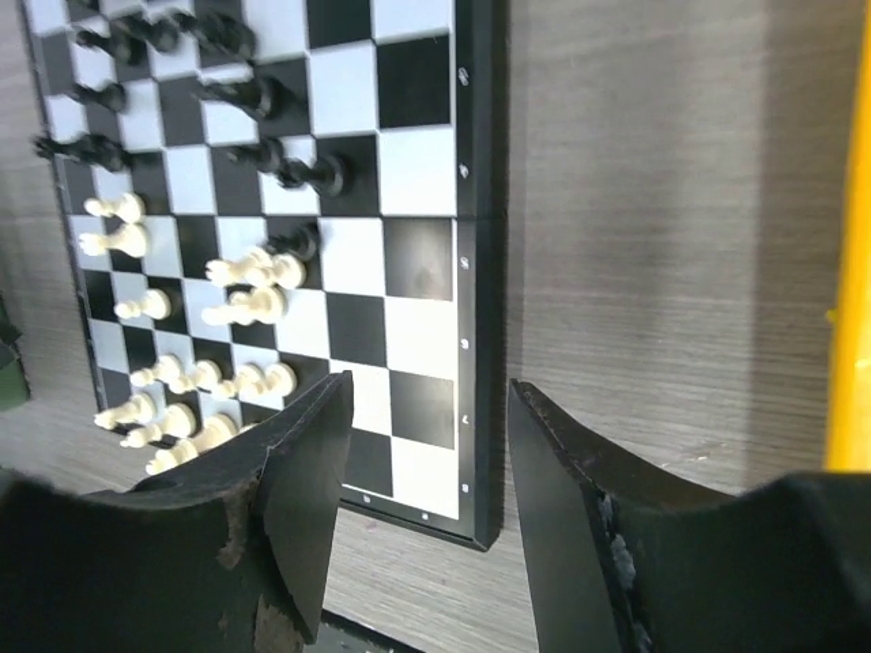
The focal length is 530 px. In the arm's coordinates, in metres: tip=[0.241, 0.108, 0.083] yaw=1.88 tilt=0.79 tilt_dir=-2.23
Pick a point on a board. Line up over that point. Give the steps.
Board: pixel (398, 305)
Spot straight below the gripper: (522, 331)
Error right in the image ≈ -0.048 m
Error up in the image ≈ 0.009 m
Image right, in the arm's axes = (cos(yaw), sin(yaw)) = (cos(1.88), sin(1.88)) = (-0.304, 0.953)
Image up, in the arm's axes = (-sin(yaw), cos(yaw)) = (-0.953, -0.304)
Move = error right · image right + error up · image up = -0.048 · (-0.304, 0.953) + 0.009 · (-0.953, -0.304) = (0.006, -0.048) m
Target = tip + move = (0.241, 0.108) + (0.006, -0.048) = (0.247, 0.060) m
Length of the move = √(0.006² + (-0.048)²) = 0.048 m
Lined up to begin with (within 0.02 m)? 0.048 ≥ 0.02, so no
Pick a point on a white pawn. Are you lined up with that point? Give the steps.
White pawn: pixel (180, 422)
Spot straight below the gripper: (522, 331)
Error right in the image ≈ -0.188 m
Error up in the image ≈ -0.072 m
Image right, in the arm's axes = (cos(yaw), sin(yaw)) = (cos(1.88), sin(1.88)) = (-0.304, 0.953)
Image up, in the arm's axes = (-sin(yaw), cos(yaw)) = (-0.953, -0.304)
Move = error right · image right + error up · image up = -0.188 · (-0.304, 0.953) + (-0.072) · (-0.953, -0.304) = (0.126, -0.157) m
Target = tip + move = (0.241, 0.108) + (0.126, -0.157) = (0.367, -0.049) m
Length of the move = √(0.126² + (-0.157)²) = 0.201 m
Lined up (within 0.02 m)? 0.201 ≥ 0.02, so no
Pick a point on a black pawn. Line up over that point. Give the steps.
Black pawn: pixel (110, 95)
Spot straight below the gripper: (522, 331)
Error right in the image ≈ -0.212 m
Error up in the image ≈ 0.100 m
Image right, in the arm's axes = (cos(yaw), sin(yaw)) = (cos(1.88), sin(1.88)) = (-0.304, 0.953)
Image up, in the arm's axes = (-sin(yaw), cos(yaw)) = (-0.953, -0.304)
Move = error right · image right + error up · image up = -0.212 · (-0.304, 0.953) + 0.100 · (-0.953, -0.304) = (-0.031, -0.232) m
Target = tip + move = (0.241, 0.108) + (-0.031, -0.232) = (0.210, -0.124) m
Length of the move = √((-0.031)² + (-0.232)²) = 0.234 m
Lined up to begin with (within 0.02 m)? 0.234 ≥ 0.02, so no
